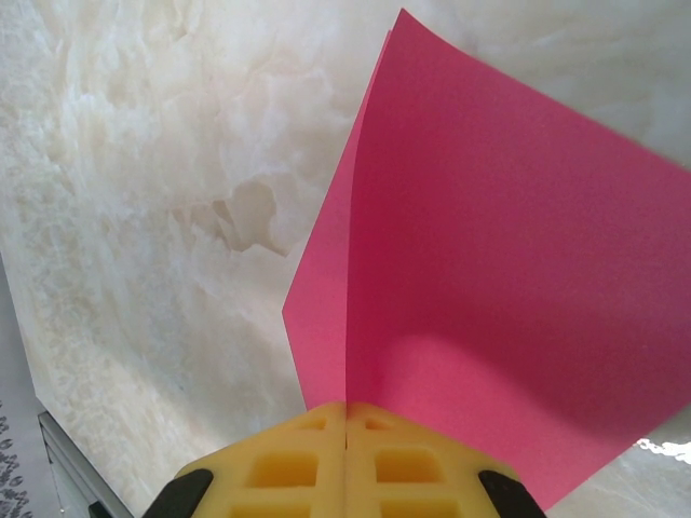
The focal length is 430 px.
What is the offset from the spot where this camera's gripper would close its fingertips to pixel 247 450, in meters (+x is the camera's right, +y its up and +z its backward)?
(-0.017, 0.005, 0.024)

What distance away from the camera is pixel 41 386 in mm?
508

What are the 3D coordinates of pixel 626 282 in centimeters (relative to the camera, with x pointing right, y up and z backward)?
(5.4, -0.4, -8.1)

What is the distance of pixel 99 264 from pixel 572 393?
0.283 metres

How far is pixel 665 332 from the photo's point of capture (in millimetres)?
79

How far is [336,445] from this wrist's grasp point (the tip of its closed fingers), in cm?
2.3

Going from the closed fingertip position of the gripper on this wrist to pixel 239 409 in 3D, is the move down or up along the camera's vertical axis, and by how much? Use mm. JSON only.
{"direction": "down", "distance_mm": 32}

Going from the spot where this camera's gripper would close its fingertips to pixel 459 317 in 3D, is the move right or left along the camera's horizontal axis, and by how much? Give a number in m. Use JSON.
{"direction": "right", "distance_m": 0.028}

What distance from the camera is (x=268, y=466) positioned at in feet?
0.231

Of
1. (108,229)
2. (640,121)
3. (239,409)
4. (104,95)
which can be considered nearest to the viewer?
(640,121)

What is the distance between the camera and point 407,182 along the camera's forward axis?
0.108m

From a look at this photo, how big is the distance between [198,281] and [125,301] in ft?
0.316

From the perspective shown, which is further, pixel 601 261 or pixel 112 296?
pixel 112 296

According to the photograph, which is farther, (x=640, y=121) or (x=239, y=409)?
(x=239, y=409)

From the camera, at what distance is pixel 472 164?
3.78 inches

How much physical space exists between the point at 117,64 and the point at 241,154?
0.104 metres

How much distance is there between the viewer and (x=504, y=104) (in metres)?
0.089

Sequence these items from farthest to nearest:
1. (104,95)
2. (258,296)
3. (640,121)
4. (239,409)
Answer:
(104,95) → (239,409) → (258,296) → (640,121)

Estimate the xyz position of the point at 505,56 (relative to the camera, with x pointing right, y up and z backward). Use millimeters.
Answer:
(34, 43, -88)

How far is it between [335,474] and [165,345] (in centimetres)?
20.0

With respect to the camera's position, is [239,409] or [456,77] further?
[239,409]

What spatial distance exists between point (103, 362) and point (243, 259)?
22.5 cm

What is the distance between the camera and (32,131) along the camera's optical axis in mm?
312

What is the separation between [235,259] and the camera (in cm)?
17.1

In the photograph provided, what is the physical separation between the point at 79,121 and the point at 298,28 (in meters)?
0.192

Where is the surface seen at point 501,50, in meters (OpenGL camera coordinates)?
(0.033, 0.045, -0.089)

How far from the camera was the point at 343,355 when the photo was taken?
13.6 centimetres
